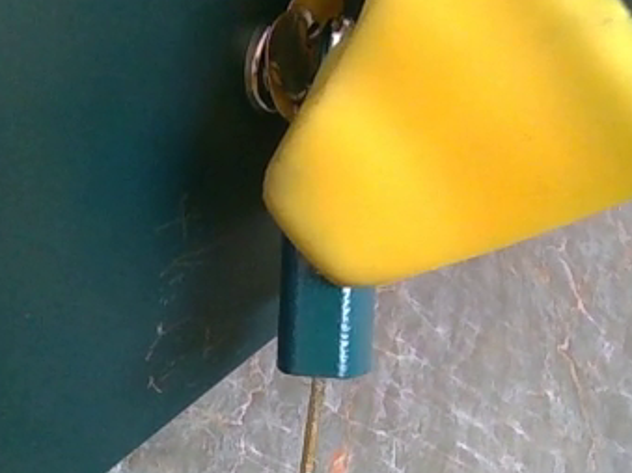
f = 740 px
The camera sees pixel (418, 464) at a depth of 22 cm.
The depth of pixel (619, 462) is 30 cm.
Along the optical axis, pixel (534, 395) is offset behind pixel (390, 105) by 22 cm.
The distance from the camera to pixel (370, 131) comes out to 7 cm.
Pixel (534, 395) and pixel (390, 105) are 25 cm apart.
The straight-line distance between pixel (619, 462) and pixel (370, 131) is 28 cm.
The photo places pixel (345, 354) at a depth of 8 cm.
